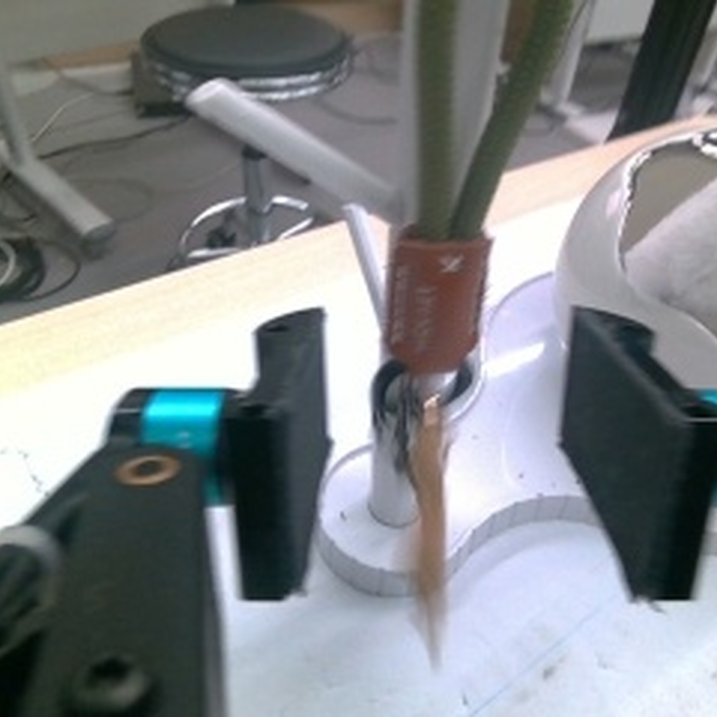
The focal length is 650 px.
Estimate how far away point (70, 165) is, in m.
1.71
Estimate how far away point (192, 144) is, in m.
1.86
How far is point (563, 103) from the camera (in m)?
2.35
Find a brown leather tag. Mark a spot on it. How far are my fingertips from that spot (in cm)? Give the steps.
Where the fingertips would meet: at (447, 401), depth: about 11.4 cm
Brown leather tag: at (437, 300), depth: about 15.0 cm
Forward = object depth - fingertip depth = 15.0 - 11.4 = 3.6 cm
Right of the fingertips: about 0.1 cm
Down from the fingertips: about -2.1 cm
Total distance = sqrt(forward^2 + right^2 + down^2) = sqrt(3.6^2 + 0.1^2 + (-2.1)^2) = 4.2 cm
